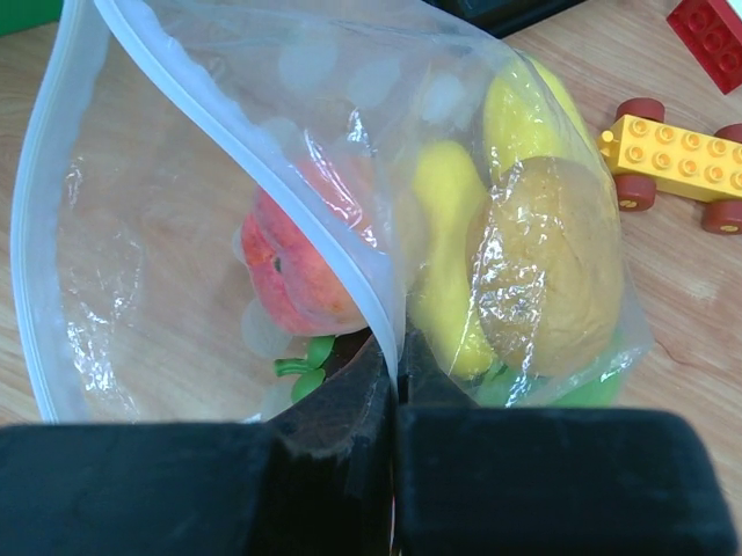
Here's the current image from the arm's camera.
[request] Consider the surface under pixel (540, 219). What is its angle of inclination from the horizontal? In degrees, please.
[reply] 7
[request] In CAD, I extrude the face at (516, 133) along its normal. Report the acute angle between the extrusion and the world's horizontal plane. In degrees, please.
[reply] 82
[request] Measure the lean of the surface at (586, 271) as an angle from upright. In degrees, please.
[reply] 67
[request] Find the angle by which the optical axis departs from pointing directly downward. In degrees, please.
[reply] 8
